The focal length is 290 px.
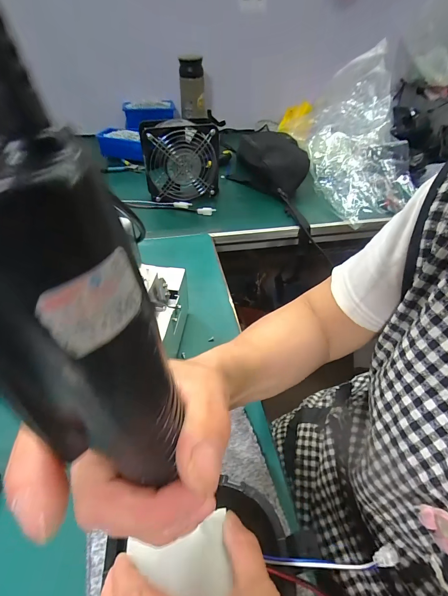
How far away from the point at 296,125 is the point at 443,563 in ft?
2.943

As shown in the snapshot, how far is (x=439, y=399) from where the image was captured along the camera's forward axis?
207 millimetres

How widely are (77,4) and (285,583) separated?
43.67 inches

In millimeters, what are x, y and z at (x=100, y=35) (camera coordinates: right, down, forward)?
(-311, -663, 731)

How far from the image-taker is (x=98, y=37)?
0.744m

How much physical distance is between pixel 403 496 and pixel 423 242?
206 millimetres

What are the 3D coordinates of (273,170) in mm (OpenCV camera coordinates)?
(110, -282, 639)

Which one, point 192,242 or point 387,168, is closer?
point 192,242

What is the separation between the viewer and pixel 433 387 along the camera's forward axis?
210 mm

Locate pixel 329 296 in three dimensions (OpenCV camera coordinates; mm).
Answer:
(114, -2, 313)

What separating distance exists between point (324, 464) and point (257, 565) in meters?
0.254

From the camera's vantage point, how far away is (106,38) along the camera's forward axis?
732 millimetres

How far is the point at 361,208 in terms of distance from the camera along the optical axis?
614 millimetres

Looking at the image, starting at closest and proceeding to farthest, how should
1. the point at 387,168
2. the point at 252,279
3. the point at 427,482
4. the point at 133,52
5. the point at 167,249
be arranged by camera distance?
the point at 427,482 < the point at 167,249 < the point at 387,168 < the point at 133,52 < the point at 252,279

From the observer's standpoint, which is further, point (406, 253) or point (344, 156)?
point (344, 156)

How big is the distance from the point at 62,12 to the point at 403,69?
971mm

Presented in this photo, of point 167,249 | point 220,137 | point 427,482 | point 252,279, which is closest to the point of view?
point 427,482

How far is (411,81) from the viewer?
0.902 meters

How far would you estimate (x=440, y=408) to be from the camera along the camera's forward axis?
206 mm

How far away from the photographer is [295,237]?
23.67 inches

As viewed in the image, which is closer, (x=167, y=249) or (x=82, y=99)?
(x=167, y=249)

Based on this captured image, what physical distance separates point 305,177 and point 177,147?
29.2 cm

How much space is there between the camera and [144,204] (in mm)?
621
